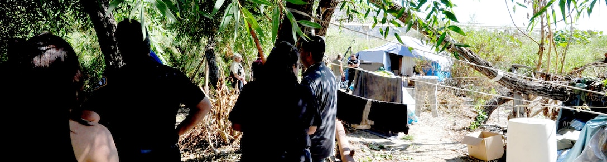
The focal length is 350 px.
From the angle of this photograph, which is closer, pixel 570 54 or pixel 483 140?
pixel 483 140

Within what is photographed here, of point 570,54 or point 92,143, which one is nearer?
point 92,143

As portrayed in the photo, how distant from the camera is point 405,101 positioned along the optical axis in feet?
23.2

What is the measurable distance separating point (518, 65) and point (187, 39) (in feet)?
18.7

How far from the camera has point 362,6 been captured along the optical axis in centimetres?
525

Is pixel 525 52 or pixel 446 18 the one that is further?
pixel 525 52

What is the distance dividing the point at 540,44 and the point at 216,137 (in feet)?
14.5

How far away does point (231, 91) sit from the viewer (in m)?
5.22

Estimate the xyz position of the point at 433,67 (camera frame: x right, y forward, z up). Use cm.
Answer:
(525, 1395, 54)

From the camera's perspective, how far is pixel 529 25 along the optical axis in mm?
2137

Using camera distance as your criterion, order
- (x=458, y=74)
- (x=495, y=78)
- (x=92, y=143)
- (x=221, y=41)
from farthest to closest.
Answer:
(x=458, y=74), (x=221, y=41), (x=495, y=78), (x=92, y=143)

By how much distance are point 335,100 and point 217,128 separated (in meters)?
2.99

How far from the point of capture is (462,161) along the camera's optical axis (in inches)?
215

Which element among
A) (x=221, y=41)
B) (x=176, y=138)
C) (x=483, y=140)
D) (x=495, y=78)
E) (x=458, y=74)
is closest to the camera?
(x=176, y=138)

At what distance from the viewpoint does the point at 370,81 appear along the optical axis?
708 cm

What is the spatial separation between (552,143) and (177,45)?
28.8 feet

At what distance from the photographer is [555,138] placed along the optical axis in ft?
10.8

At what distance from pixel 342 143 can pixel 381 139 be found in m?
3.35

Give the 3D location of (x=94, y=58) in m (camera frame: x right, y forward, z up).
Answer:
(-4.60, 7.61, 0.49)

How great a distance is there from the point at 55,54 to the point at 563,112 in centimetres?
572

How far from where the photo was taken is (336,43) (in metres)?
30.2

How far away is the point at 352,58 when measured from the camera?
496 inches

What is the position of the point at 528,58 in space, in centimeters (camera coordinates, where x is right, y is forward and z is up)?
(793, 1220, 81)
